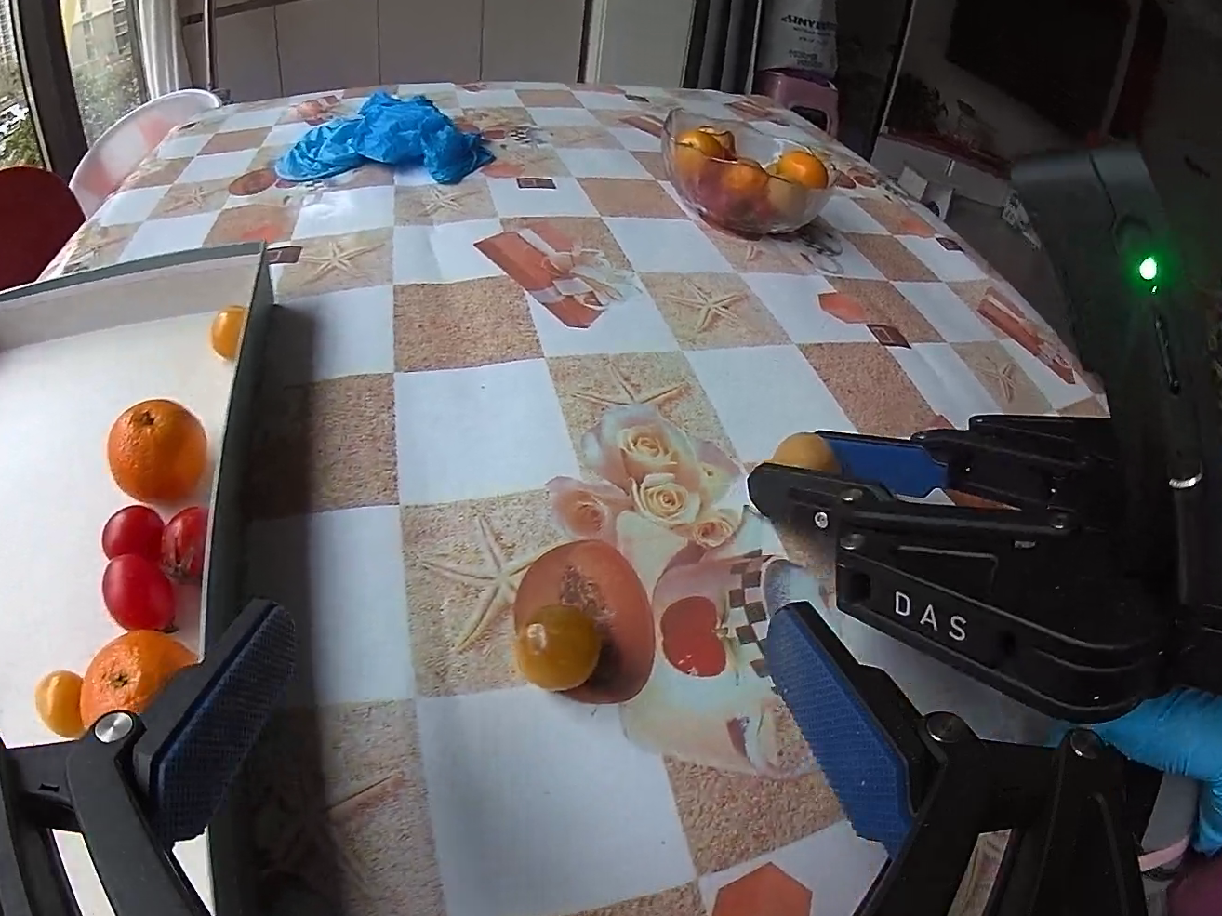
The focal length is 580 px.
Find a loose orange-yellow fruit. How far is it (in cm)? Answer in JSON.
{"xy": [559, 647], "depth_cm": 13.8}
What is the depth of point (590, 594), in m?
0.169
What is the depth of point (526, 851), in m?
0.117
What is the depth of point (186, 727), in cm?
6.4
